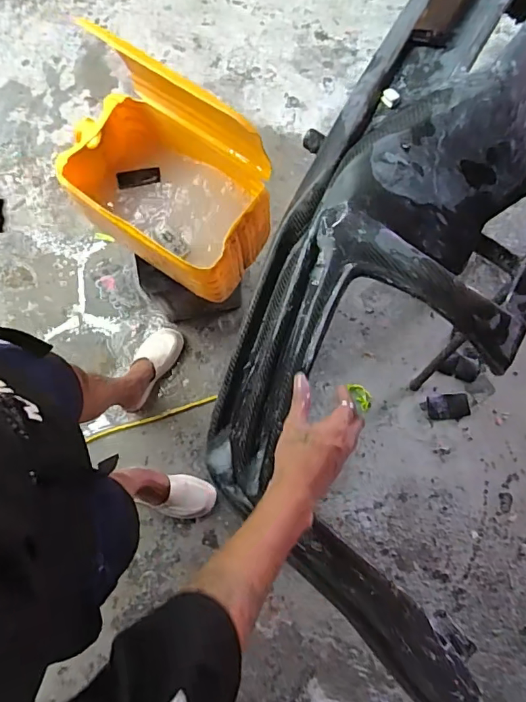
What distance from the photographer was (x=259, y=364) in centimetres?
62.0

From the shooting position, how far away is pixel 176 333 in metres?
1.40

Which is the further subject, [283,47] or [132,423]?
[283,47]

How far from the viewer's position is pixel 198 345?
139.6 centimetres

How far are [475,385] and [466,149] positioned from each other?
970mm

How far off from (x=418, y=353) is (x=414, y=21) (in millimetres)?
925

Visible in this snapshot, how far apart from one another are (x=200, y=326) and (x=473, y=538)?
979mm

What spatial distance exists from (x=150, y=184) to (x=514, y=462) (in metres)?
1.23

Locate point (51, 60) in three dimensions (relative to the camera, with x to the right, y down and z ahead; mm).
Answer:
(-708, -970, 1590)

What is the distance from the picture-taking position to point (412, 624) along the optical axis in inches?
22.03

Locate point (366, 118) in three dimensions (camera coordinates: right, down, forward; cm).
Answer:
(13.4, -30.3, 61.9)

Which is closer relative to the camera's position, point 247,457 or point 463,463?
point 247,457

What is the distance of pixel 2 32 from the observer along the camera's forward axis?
5.278 feet

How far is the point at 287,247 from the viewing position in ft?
2.09

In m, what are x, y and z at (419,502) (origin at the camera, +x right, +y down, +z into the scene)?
(0.440, 0.425, 1.337)

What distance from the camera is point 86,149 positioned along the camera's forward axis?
3.175ft

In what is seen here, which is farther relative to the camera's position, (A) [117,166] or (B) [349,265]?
(A) [117,166]

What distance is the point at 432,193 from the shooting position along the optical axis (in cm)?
58.9

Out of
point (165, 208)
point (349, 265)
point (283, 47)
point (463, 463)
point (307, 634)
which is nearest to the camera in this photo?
point (349, 265)

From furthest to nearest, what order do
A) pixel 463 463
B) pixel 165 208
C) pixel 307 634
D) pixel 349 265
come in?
pixel 463 463, pixel 307 634, pixel 165 208, pixel 349 265

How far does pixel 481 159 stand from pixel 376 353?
85.8 cm

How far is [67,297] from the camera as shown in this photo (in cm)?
142.3

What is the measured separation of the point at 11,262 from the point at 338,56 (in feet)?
4.09
